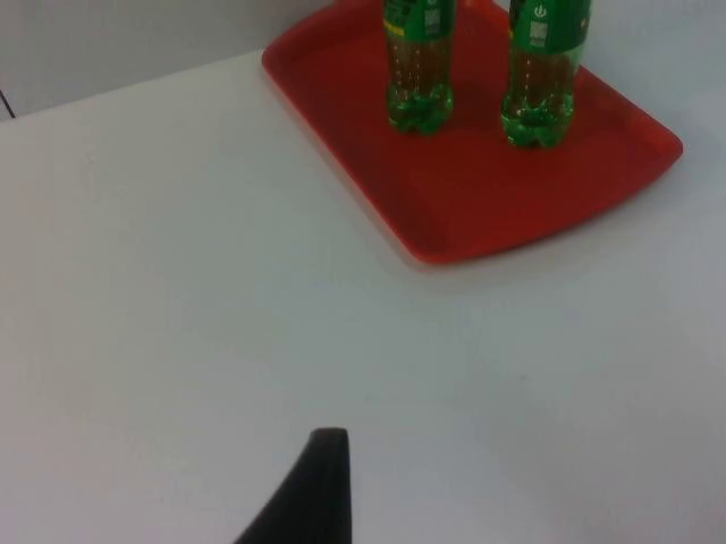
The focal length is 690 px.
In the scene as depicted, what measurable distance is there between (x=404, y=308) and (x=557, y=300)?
0.110 metres

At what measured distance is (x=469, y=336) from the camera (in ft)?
1.602

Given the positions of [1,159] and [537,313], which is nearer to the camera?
[537,313]

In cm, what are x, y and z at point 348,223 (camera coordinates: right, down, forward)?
(-1.5, -5.0, 56.7)

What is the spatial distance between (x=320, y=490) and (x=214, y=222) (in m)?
0.505

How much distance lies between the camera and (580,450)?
1.405 ft

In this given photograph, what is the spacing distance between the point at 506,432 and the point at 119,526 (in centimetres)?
24.0

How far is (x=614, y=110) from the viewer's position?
629 mm

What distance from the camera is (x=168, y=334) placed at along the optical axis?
1.659 ft

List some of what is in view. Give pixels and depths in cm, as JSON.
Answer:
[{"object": "tray", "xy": [477, 217], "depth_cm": 56.1}]

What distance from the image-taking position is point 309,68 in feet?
2.336

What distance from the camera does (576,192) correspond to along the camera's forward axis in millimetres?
571

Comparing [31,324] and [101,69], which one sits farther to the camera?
[101,69]

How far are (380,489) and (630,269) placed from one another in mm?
250

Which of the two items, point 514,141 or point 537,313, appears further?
point 514,141

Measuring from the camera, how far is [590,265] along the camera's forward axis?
52.3 cm

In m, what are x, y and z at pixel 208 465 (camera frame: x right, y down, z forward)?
(-0.100, 0.113, 0.437)

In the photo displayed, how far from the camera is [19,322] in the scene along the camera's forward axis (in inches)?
20.55
